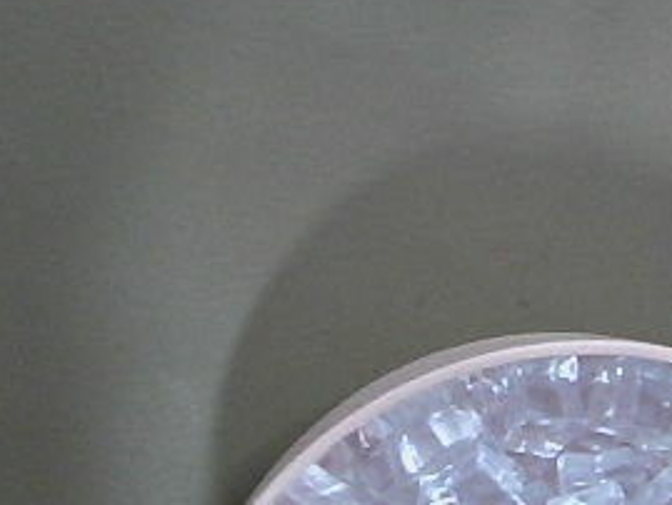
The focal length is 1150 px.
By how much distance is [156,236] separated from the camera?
36.4 cm

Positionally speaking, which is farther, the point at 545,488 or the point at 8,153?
the point at 8,153

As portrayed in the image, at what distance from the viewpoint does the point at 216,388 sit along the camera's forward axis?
1.227ft

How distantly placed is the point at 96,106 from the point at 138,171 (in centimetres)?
2.4

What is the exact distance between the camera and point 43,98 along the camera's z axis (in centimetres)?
35.3

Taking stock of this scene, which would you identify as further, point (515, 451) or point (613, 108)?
point (613, 108)

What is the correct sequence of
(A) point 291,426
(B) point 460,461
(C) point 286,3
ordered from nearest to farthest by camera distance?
1. (B) point 460,461
2. (C) point 286,3
3. (A) point 291,426

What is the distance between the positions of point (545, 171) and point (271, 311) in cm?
9.9

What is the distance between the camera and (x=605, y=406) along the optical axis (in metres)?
0.32

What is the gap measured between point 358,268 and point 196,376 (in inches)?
2.40

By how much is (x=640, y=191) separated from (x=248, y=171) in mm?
127

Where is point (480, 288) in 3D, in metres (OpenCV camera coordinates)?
(0.047, 0.012, 0.375)

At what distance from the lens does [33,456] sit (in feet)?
1.22

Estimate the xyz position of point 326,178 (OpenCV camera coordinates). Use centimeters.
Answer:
(-0.3, -2.3, 36.5)

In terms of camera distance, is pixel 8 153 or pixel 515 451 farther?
pixel 8 153

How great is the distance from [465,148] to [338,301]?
6.3 cm

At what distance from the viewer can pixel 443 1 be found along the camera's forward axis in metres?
0.36

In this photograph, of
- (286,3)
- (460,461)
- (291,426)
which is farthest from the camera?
(291,426)

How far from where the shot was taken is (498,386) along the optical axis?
1.079 ft

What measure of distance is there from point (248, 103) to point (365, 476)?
117 mm

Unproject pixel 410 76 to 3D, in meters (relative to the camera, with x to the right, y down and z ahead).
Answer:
(0.024, -0.056, 0.361)

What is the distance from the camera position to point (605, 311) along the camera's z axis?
0.38 m

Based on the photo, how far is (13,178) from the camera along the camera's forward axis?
357mm
